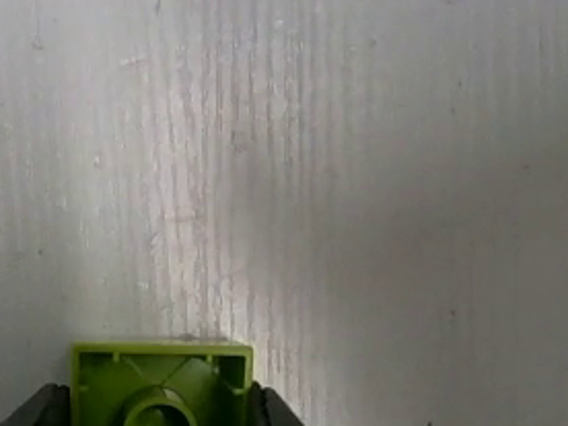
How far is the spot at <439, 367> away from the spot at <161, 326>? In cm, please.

About 5.9 cm, straight-line.

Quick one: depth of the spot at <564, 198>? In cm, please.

Close to 17.9 cm.

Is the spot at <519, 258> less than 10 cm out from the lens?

no

